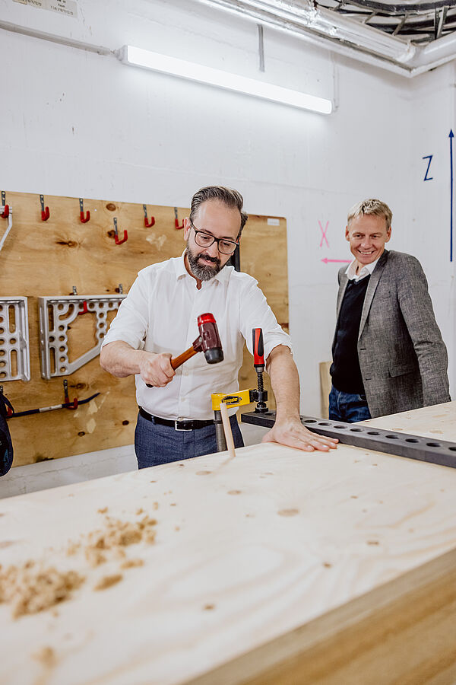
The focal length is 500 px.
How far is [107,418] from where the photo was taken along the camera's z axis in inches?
104

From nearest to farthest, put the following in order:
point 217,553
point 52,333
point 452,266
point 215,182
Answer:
point 217,553
point 52,333
point 215,182
point 452,266

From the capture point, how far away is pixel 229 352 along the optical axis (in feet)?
6.90

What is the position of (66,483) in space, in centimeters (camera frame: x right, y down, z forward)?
(-81, 71, 251)

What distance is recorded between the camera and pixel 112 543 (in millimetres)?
773

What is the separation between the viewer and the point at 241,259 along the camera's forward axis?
316cm

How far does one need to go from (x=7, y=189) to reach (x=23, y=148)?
22 cm

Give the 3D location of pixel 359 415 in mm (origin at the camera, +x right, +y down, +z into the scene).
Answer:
(673, 373, 2559)

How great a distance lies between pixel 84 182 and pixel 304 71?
1.91 metres

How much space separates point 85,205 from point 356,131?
2.35 m

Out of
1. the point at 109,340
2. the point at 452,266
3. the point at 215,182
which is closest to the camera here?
the point at 109,340

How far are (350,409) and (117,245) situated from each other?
1501 millimetres

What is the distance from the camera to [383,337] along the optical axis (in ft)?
8.00

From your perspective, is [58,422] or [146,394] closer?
[146,394]

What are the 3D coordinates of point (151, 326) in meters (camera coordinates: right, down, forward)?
(-0.32, -0.07, 2.08)

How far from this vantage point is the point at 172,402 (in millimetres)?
2014

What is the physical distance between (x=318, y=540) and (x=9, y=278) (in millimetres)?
2033

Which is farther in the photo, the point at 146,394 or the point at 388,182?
the point at 388,182

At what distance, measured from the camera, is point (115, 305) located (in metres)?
2.60

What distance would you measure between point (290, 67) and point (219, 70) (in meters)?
0.74

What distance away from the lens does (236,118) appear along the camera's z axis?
3.18 m

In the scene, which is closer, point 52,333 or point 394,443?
point 394,443

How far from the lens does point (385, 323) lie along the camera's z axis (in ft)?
7.99
